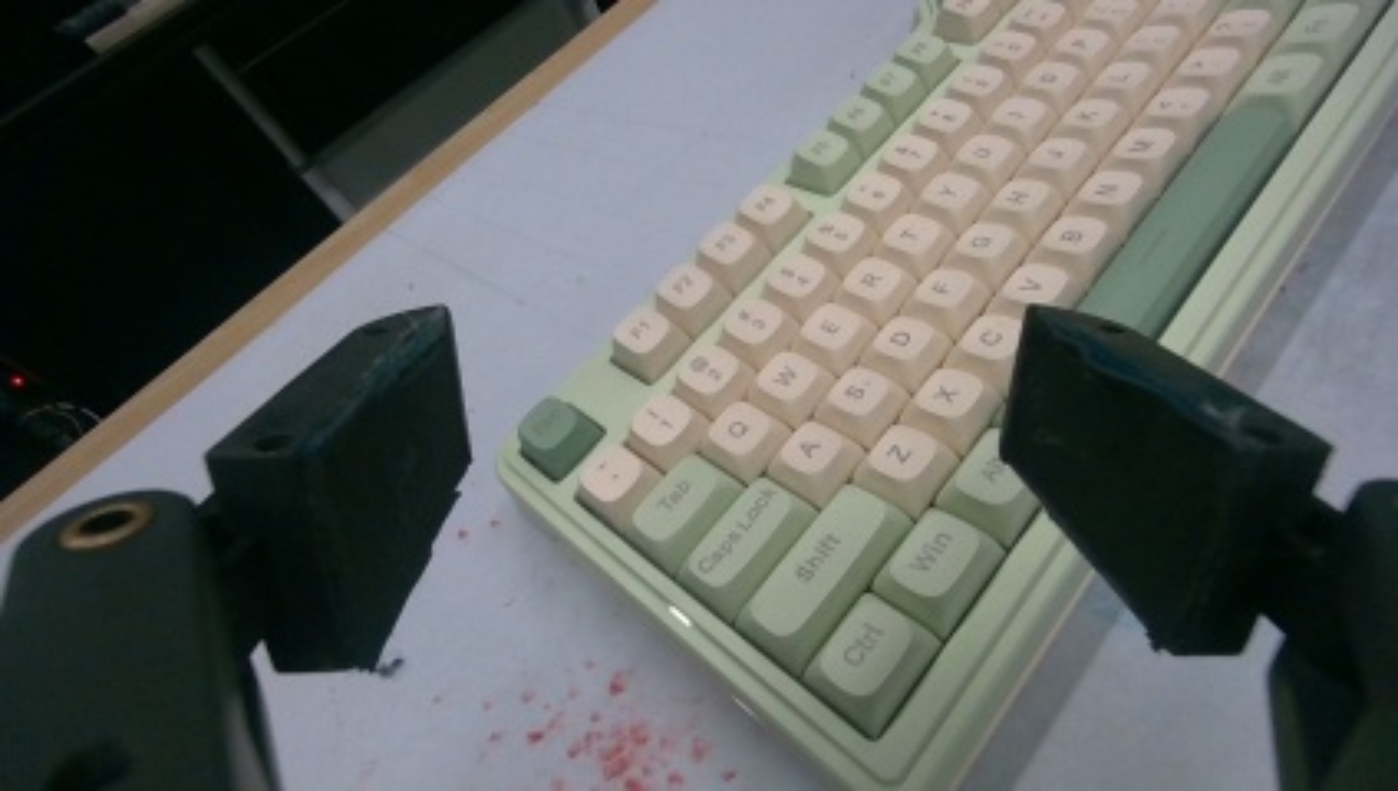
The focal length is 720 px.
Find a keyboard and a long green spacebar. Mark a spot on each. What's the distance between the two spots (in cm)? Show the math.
Keyboard: pixel (1089, 156), depth ≈ 19.7 cm
Long green spacebar: pixel (1162, 258), depth ≈ 16.7 cm
Offset across the image ≈ 3.4 cm
Depth offset = 19.7 − 16.7 = 3.0 cm
Total distance = √(offset across the image² + depth offset²) = √(3.4² + 3.0²) = 4.5 cm
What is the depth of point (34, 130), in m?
1.027
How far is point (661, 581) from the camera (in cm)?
16.7
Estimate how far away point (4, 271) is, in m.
1.347
